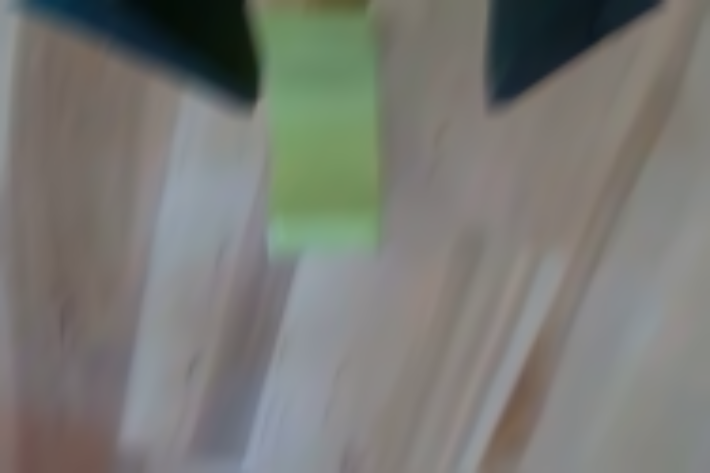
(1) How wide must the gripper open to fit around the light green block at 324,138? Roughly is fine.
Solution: I'd estimate 0.03 m.
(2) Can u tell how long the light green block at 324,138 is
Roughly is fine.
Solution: Estimated 0.06 m.
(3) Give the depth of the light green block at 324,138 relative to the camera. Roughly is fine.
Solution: Somewhere near 0.14 m.
